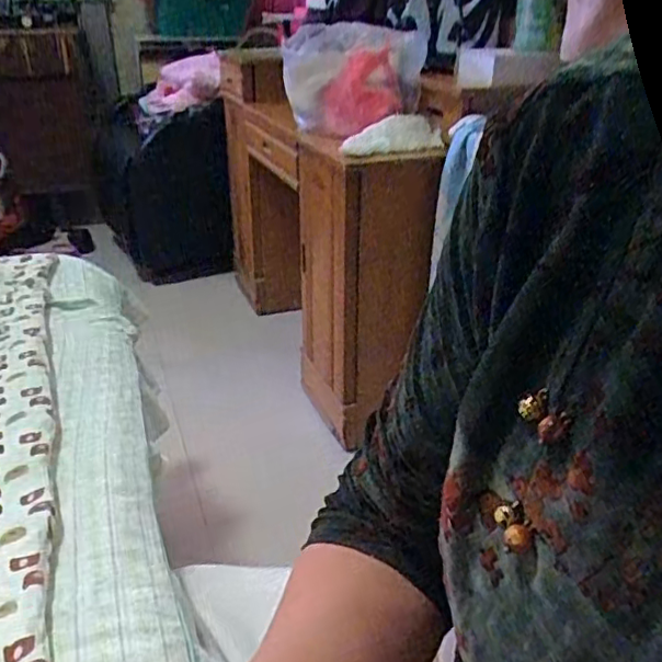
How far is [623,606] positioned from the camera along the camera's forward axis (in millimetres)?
210

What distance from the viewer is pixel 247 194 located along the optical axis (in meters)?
1.806

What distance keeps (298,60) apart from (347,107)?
132mm

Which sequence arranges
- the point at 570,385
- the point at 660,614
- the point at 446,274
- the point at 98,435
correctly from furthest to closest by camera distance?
the point at 98,435 → the point at 446,274 → the point at 570,385 → the point at 660,614

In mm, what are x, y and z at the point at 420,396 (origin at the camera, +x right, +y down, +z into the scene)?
(41, 30, 306)

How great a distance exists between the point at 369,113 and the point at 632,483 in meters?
1.067

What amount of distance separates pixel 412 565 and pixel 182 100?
5.648 feet

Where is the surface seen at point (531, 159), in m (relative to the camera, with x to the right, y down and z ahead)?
(0.073, -0.063, 0.242)

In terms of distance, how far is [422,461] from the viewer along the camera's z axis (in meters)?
0.308

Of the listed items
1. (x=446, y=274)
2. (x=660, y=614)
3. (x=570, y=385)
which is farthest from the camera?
(x=446, y=274)

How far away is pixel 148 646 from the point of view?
40.0cm

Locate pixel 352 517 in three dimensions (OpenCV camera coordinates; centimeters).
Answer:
(1.1, 9.8, 34.7)

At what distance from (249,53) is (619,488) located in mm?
1505

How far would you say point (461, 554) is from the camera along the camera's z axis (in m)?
0.264

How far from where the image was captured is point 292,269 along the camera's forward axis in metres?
1.946

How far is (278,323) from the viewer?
2.022 metres

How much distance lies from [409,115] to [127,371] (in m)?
0.743

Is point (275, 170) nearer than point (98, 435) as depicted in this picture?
No

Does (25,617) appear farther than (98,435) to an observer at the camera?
No

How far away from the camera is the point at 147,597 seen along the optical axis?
1.434ft

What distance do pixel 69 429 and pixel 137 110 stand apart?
5.662 ft

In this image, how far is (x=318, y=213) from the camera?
4.242ft

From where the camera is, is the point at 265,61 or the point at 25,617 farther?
the point at 265,61
